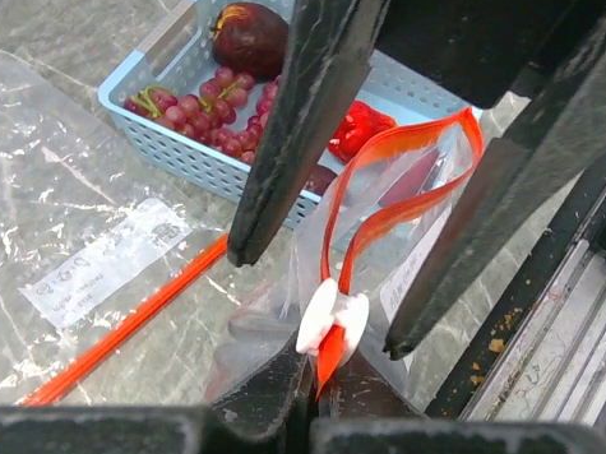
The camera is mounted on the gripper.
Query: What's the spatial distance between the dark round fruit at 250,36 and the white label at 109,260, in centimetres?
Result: 24.7
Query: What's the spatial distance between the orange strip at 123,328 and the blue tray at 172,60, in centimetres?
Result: 25.3
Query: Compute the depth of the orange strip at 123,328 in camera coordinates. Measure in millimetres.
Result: 404
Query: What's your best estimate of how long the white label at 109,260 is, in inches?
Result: 5.5
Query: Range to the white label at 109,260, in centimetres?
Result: 43.4
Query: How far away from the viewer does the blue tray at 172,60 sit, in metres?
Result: 0.469
